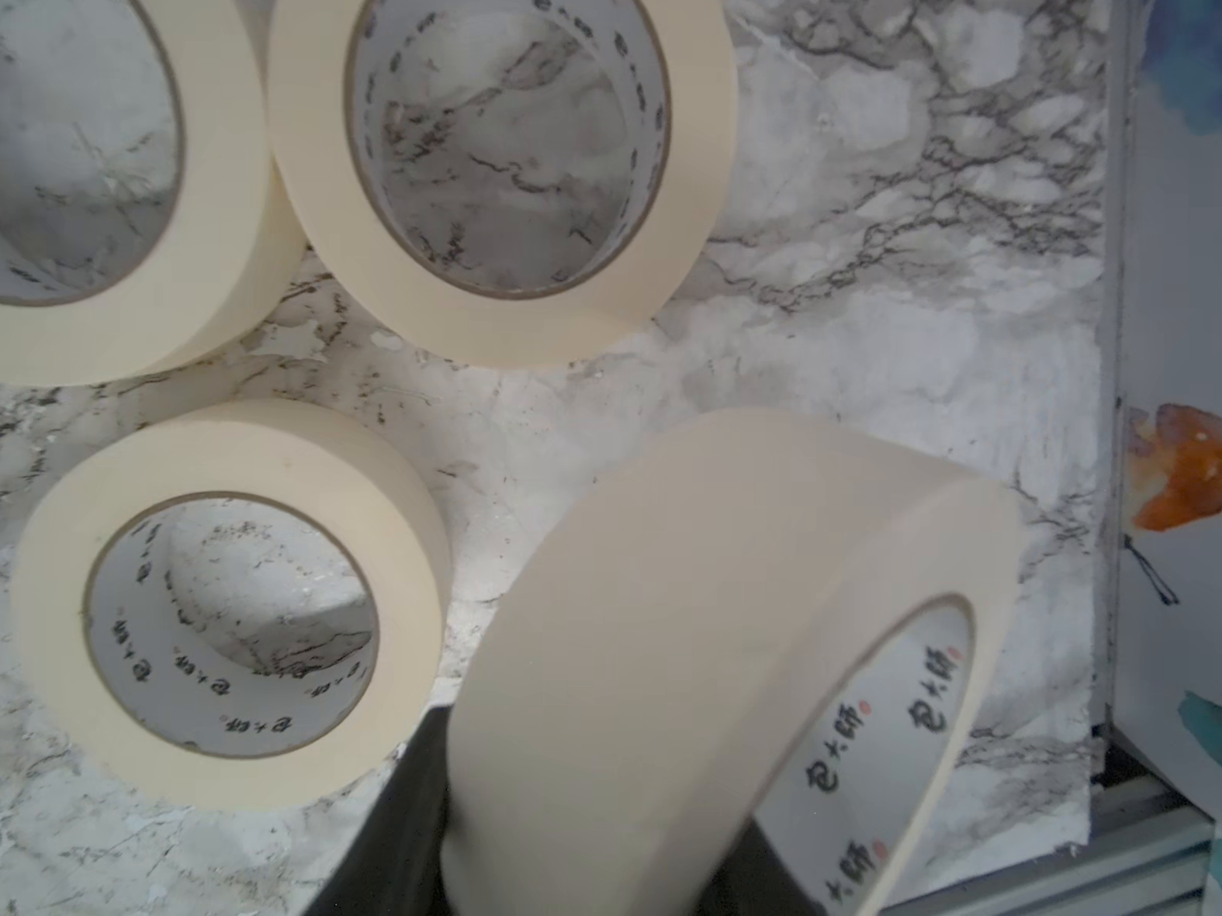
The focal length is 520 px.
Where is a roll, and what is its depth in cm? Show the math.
Location: (225, 736)
Opposite edges: (203, 410), (266, 807)
Apparent size = sqrt((266 - 203)^2 + (807 - 410)^2) = 402 px
True size ≈ 11.6 cm
Distance = focal length * true size / apparent size = 520 * 11.6 / 402 = 15.0 cm
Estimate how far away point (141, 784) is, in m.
0.16
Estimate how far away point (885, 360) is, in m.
0.19
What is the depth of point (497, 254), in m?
0.17
